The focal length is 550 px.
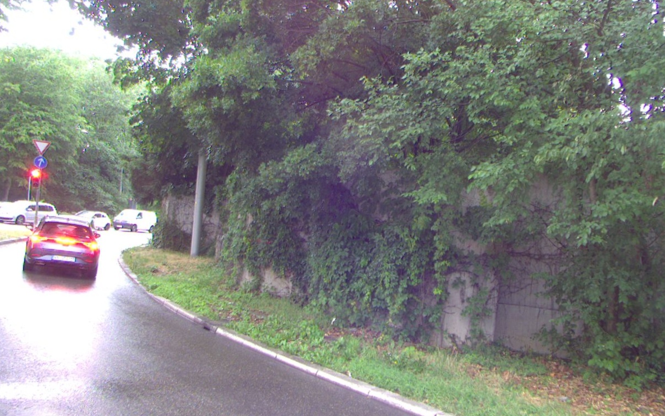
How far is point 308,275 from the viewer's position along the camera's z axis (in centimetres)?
1185

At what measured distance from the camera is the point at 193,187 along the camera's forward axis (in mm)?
27195

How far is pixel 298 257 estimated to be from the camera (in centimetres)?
1325

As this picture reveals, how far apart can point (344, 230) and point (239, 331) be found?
255 centimetres

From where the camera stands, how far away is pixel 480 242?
9312mm

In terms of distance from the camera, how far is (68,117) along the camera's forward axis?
2270 inches

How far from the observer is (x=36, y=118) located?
55.9 metres

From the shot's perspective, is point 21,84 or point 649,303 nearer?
point 649,303

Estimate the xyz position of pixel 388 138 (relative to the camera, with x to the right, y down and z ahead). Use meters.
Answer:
(0.73, -0.86, 7.09)

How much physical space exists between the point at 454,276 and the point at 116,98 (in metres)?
63.4

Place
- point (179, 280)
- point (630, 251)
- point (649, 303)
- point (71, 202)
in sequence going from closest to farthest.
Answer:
point (630, 251), point (649, 303), point (179, 280), point (71, 202)

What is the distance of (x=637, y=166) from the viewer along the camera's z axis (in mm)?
5946

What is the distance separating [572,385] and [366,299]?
3.76 metres

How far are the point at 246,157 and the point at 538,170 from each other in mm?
6064

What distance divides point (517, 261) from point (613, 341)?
2.81 meters

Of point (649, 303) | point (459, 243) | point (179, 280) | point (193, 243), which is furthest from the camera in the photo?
point (193, 243)

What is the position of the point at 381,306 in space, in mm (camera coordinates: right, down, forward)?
(880, 1685, 9540)

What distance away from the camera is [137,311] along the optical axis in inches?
425

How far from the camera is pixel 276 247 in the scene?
1348 cm

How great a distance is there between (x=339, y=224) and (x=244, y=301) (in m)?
3.04

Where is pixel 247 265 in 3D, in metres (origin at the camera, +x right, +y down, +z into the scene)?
(-2.17, 1.43, 13.97)

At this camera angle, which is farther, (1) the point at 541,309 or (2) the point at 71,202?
(2) the point at 71,202

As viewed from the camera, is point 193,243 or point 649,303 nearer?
point 649,303
